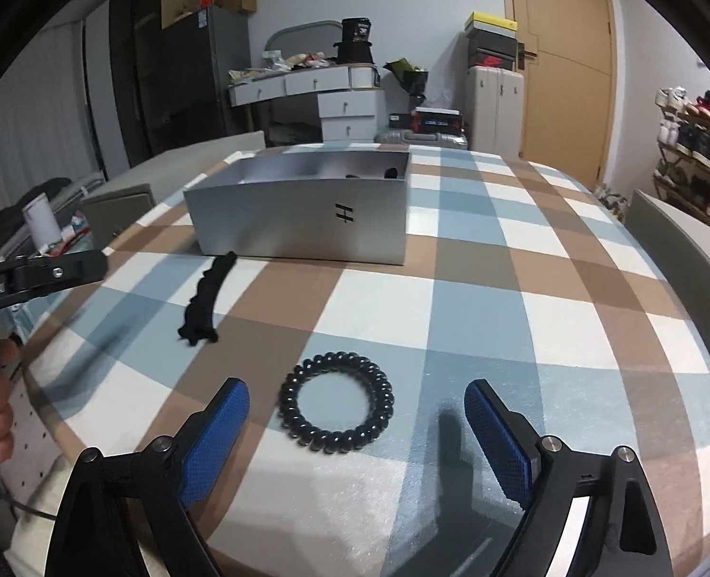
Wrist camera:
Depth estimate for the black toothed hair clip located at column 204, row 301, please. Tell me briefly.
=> 17.9 cm or so.
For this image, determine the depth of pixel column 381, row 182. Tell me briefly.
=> Roughly 17.6 cm from the viewpoint.
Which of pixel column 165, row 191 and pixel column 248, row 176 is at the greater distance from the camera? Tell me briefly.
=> The farther one is pixel column 165, row 191.
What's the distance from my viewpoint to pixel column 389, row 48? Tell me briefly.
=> Roughly 149.9 cm.
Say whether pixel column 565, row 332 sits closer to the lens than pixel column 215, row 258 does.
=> yes
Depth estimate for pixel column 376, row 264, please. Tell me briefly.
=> Roughly 21.3 cm.
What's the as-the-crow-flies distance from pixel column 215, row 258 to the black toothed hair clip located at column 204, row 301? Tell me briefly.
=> Around 5.1 cm.
